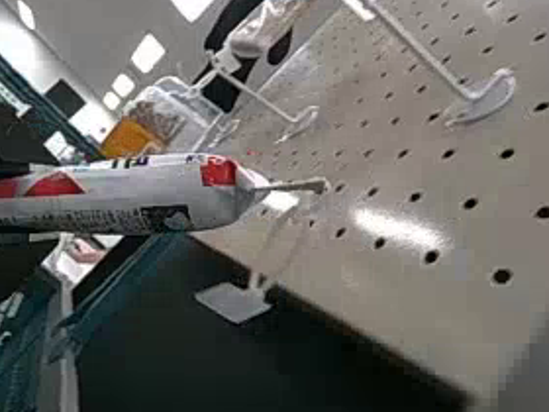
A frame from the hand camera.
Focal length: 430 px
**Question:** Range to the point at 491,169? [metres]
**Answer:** Around 0.190 m.

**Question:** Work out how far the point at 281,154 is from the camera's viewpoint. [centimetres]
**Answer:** Somewhere near 37.5 cm.

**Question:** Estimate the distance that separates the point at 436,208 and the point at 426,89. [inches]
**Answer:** The distance is about 4.6 in.

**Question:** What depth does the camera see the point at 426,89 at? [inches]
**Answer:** Close to 11.0 in.

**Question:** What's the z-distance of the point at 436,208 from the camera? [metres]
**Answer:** The camera is 0.195 m from the point at 436,208.

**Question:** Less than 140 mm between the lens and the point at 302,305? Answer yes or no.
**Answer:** No.

